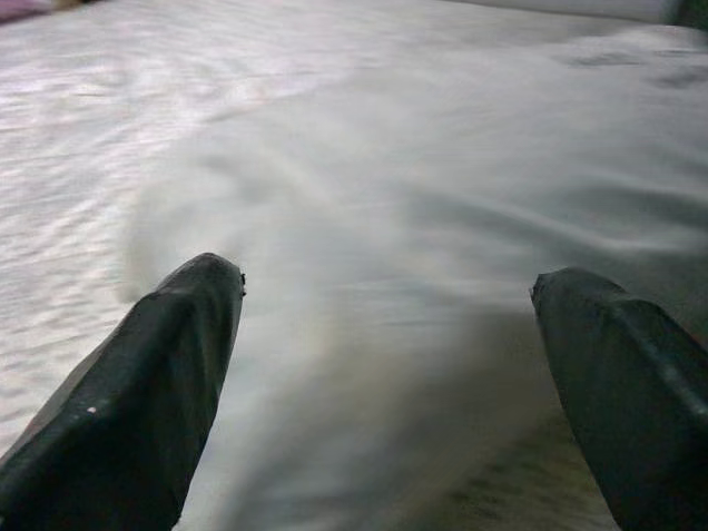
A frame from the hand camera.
**Estimate the camera's range to the point at [321, 436].**
Around 15.4 cm

**So how far away from us is the point at [232, 233] in this picture?**
Around 21.6 cm

**How distant is the point at [232, 233] from the point at [174, 515]?**
Around 15.7 cm

**Along the viewing direction, how far away is the point at [95, 125]?**
Around 59.0 cm

**Which sits closer to the camera, the point at [532, 167] or the point at [174, 515], in this frame?**
The point at [174, 515]

**Need the farther of the point at [350, 190] and the point at [377, 26] from the camera.**
The point at [377, 26]

**The point at [377, 26] from the point at [532, 167], distance?**
Around 84.5 cm

